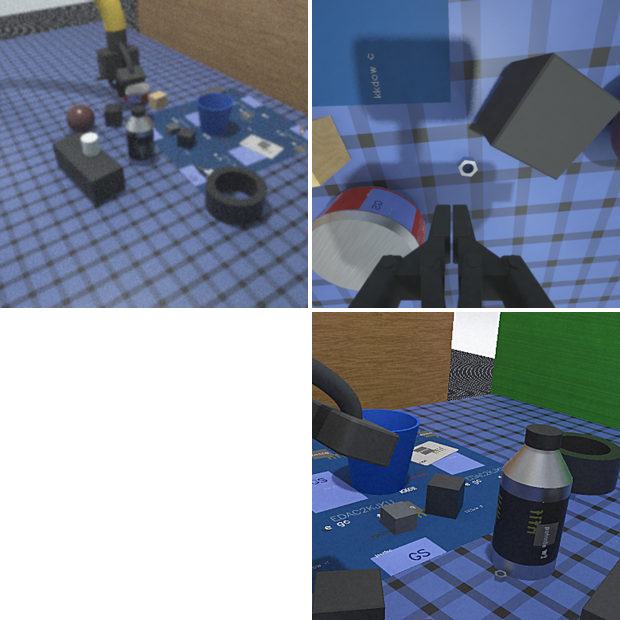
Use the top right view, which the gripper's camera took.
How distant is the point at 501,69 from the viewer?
10.9 centimetres

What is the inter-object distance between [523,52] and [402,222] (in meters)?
0.134

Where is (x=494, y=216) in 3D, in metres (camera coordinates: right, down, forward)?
(0.025, 0.057, 0.159)

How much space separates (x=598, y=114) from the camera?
0.258ft

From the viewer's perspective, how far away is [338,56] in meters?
0.095

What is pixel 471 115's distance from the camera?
0.391ft

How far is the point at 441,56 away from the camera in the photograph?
0.335 ft

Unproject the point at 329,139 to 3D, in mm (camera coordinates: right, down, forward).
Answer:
(-88, -10, 103)

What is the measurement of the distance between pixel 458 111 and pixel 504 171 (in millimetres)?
60

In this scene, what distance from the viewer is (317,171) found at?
3.51 inches

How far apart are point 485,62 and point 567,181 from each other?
0.115 m

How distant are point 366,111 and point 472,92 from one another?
7.2 cm

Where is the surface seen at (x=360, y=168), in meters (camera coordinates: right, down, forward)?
(-0.082, 0.011, 0.126)

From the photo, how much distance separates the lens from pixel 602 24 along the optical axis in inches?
4.18

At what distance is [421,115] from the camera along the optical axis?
0.115 metres

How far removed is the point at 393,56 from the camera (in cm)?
9.9

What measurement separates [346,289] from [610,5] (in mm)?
331
